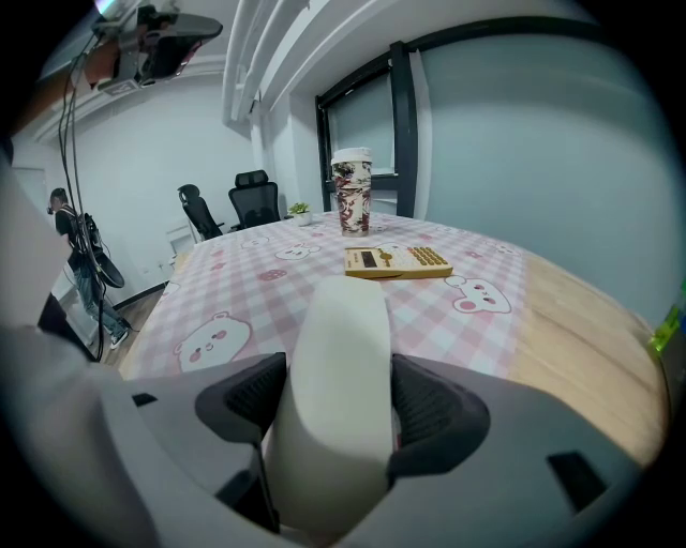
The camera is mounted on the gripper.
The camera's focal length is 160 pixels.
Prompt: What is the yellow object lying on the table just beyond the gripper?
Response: It is a yellow calculator.

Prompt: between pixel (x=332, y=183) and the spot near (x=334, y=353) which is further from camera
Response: pixel (x=332, y=183)

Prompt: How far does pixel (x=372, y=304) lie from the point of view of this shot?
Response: 0.117 metres

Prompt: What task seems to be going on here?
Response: The gripper is holding a white, rounded object over a table, seemingly to pick it up or put it down.

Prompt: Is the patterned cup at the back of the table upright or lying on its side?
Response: Upright.

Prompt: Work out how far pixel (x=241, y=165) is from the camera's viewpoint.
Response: 1.649 metres

